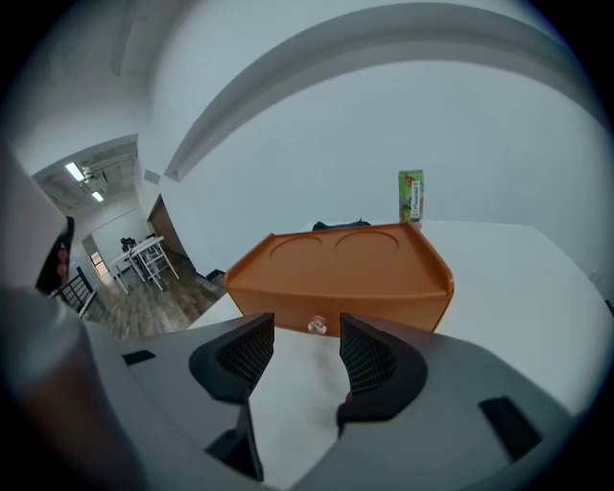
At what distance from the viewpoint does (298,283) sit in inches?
5.87

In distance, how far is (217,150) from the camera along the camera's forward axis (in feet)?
2.72

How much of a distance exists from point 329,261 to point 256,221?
883 mm

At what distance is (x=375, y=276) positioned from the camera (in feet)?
0.43

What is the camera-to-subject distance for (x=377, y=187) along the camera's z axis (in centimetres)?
52.2

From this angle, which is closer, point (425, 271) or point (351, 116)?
point (425, 271)

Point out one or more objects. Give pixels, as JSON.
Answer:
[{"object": "small clear knob", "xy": [316, 326]}]

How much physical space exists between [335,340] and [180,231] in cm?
214.8

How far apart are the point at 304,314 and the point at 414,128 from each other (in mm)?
646

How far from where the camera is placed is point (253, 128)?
63.6 centimetres

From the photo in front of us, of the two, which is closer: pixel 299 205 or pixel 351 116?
pixel 351 116

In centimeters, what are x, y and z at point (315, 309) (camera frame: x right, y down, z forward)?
(1.1, 6.4, 13.6)

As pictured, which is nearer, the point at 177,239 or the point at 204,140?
the point at 204,140

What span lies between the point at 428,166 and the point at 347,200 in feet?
1.14

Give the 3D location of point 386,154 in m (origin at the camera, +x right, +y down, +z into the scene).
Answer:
(0.302, -0.331, 0.448)

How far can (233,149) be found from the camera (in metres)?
0.76

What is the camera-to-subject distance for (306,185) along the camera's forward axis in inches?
26.29

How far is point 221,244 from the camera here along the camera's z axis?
140.4cm
